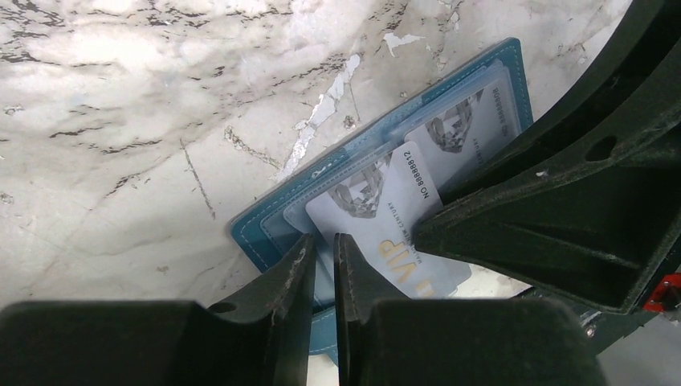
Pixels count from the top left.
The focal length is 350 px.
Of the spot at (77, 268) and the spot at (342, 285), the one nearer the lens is the spot at (342, 285).
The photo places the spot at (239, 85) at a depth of 0.12 m.
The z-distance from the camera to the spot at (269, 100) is 0.13 m.
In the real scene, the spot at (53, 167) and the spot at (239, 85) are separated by 0.06 m, point to point.
